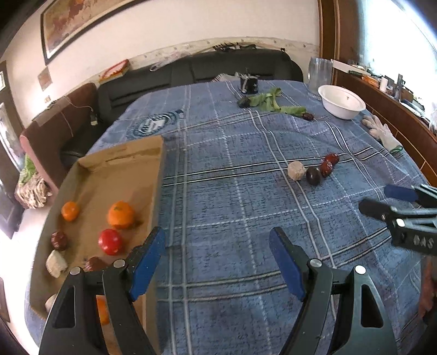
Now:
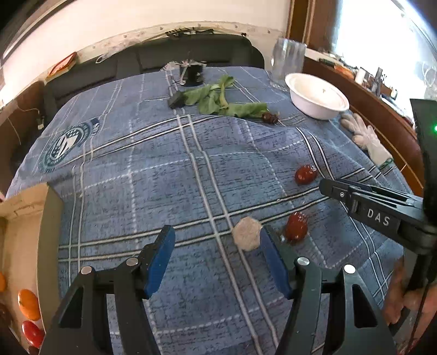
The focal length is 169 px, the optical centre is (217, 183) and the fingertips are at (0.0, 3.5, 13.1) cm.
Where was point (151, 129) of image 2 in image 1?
[232, 117]
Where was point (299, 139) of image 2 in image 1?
[326, 128]
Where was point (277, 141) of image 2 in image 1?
[312, 129]
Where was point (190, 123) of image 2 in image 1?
[258, 116]
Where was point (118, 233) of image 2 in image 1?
[219, 167]
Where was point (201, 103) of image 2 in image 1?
[261, 106]
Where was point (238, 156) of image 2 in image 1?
[290, 134]
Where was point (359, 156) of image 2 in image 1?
[372, 142]
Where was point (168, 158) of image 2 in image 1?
[248, 131]
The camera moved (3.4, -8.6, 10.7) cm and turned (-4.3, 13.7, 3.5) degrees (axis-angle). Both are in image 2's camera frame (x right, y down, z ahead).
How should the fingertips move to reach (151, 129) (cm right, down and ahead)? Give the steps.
In image 1: (232, 117)
Lens distortion: too large to triangulate
Depth by eye: about 21.0 cm
Right of the camera: about -9.1 cm
Down from the camera: about -7.5 cm
Offset = (right, down, depth) - fingertips = (-9.1, -7.5, 21.0) - (0.0, 3.5, 13.1) = (-9.1, -11.0, 7.9) cm
Between the fingers? no
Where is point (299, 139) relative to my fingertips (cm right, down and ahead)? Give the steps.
In image 1: (326, 128)
Lens distortion: too large to triangulate
Depth by eye: about 19.8 cm
Right of the camera: about 10.7 cm
Down from the camera: about -5.9 cm
Offset = (right, down, depth) - fingertips = (10.7, -5.9, 19.8) - (0.0, 3.5, 13.1) = (10.7, -9.4, 6.7) cm
Between the fingers? no
